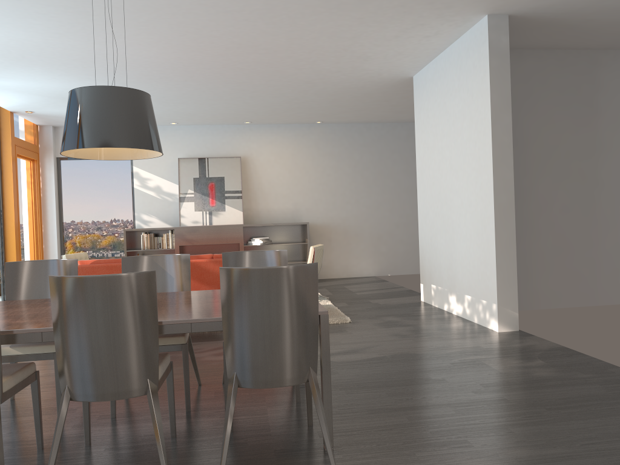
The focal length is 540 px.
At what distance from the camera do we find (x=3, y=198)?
28.6 feet

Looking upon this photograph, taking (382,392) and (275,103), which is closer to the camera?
(382,392)

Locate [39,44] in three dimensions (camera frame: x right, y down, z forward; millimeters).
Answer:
(-2864, -1937, 5675)

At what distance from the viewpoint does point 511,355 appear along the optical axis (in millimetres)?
4425

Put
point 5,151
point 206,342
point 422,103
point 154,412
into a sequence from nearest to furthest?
1. point 154,412
2. point 206,342
3. point 422,103
4. point 5,151

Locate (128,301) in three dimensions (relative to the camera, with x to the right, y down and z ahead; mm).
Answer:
(-814, 331, 2403)

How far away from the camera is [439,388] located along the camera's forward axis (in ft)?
12.0

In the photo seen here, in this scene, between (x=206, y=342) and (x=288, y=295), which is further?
(x=206, y=342)

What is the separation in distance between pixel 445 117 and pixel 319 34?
1852mm

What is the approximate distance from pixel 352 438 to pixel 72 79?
613cm

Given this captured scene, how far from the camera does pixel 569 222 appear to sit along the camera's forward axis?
258 inches

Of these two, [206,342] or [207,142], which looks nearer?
[206,342]

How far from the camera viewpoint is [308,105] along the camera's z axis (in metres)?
9.14

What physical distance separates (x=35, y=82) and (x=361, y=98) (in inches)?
189

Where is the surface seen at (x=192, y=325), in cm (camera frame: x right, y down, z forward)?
(-58, 48, 265)

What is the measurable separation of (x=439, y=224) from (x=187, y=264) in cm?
385

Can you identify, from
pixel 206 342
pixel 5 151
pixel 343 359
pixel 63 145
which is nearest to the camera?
pixel 63 145

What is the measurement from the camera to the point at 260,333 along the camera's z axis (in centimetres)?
249

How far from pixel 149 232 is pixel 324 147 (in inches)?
151

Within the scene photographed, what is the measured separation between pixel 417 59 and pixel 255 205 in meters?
4.97

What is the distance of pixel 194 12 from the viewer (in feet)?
16.3

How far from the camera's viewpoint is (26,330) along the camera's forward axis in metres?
2.52

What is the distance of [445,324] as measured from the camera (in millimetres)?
5829
